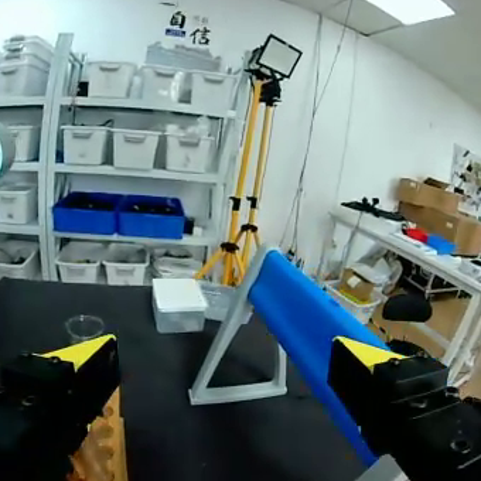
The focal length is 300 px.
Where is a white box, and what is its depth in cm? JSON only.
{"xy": [178, 300], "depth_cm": 60.8}
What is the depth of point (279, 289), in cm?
31.5
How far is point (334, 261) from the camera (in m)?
2.914
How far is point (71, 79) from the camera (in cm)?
167.1
